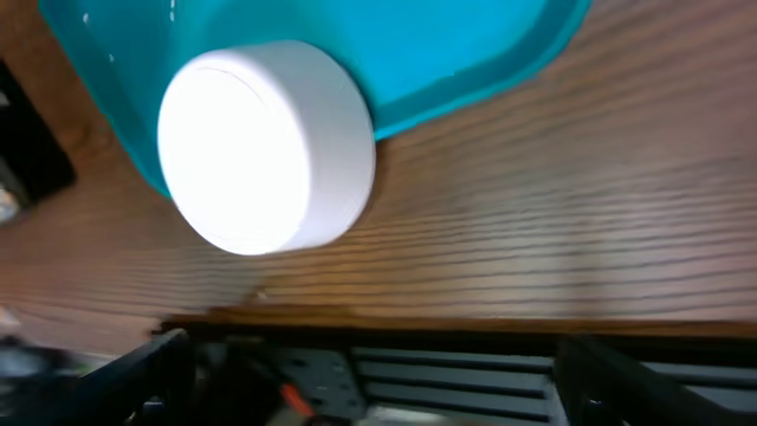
To face the teal tray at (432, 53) head-on, the arm should shift in its camera frame up.
The forward offset of the teal tray from the gripper's fingertips along the approach axis is 124 millimetres.
Seen from the wrist camera, the teal tray is offset from the fingertips by 26 millimetres to the right.
